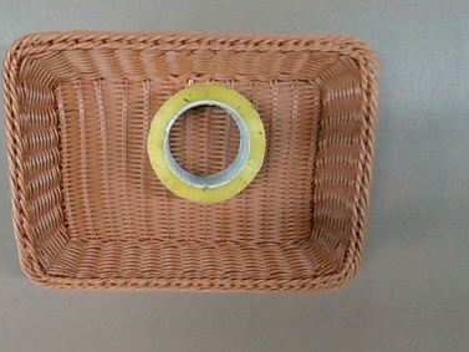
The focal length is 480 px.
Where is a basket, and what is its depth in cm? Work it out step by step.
Position in the image: (35, 168)
Opposite edges: (9, 158), (372, 164)
Apparent span = √((372 − 9)² + (164 − 158)²) = 363 px
Real span ≈ 34.9 cm
Depth = focal length × real span ÷ apparent span = 480 × 34.9 ÷ 363 = 46.1 cm
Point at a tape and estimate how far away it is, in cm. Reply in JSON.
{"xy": [207, 142], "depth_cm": 51.5}
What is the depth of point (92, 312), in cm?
56.8
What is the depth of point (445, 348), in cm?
58.1
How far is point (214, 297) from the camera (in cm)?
56.4
